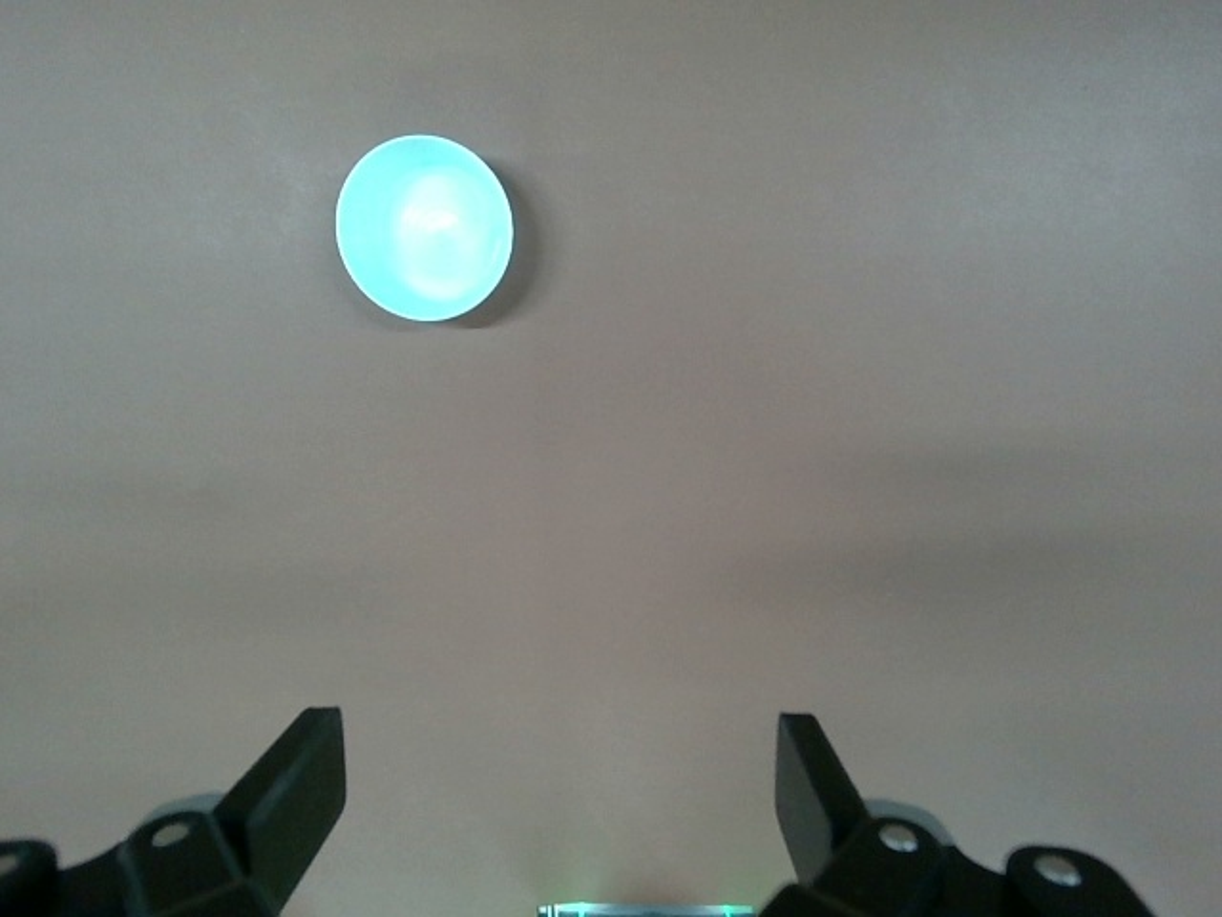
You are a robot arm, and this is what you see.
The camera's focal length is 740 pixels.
Q: Set the gripper width for the light blue bowl: how wide is it?
A: The breadth of the light blue bowl is about 118 millimeters.
